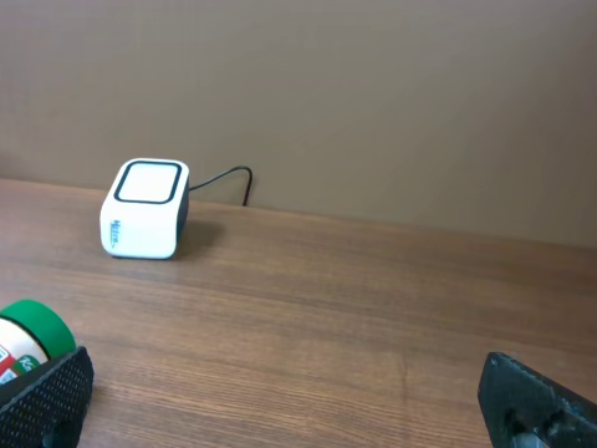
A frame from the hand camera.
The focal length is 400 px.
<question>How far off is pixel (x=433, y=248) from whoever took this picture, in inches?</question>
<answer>22.5</answer>
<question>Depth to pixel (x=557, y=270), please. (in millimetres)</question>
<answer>547</answer>
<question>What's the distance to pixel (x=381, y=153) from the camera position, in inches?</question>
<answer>23.1</answer>
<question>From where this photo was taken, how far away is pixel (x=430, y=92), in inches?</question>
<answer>21.4</answer>
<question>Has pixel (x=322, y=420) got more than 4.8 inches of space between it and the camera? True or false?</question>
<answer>True.</answer>
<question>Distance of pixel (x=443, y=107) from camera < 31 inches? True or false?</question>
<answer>True.</answer>
